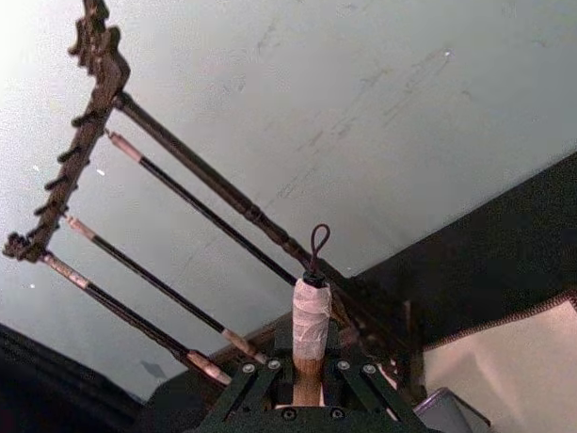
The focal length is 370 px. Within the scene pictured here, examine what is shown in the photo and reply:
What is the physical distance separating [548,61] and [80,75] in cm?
48.6

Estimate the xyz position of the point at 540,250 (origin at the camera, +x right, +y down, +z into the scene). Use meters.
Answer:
(0.211, 0.029, 0.306)

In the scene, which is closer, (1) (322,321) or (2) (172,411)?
(1) (322,321)

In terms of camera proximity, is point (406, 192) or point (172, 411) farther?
point (172, 411)

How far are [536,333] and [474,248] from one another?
0.12 meters

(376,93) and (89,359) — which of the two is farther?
(89,359)

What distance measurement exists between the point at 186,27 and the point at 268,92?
0.337 feet

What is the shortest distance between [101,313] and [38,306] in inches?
6.63

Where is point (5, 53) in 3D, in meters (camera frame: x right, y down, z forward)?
(-0.341, -0.197, 0.441)

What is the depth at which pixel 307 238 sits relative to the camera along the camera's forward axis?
0.51 m

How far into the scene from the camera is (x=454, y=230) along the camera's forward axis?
1.356 ft

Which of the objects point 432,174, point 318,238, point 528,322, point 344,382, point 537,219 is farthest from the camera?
point 318,238

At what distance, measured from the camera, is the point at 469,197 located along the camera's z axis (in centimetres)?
40.9

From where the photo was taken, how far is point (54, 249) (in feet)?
2.21

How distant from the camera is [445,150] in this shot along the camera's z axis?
38.3cm

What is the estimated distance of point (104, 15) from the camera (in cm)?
22.1

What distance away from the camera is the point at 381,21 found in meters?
0.32

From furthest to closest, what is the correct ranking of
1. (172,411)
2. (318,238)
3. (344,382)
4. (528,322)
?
(172,411)
(318,238)
(528,322)
(344,382)

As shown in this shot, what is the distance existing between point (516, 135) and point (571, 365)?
0.712ft

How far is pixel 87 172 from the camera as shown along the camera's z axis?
53.0 cm

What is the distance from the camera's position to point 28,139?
51.9 cm

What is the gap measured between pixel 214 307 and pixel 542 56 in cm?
57.8

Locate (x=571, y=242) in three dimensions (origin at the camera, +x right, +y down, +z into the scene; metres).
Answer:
(0.223, 0.020, 0.289)
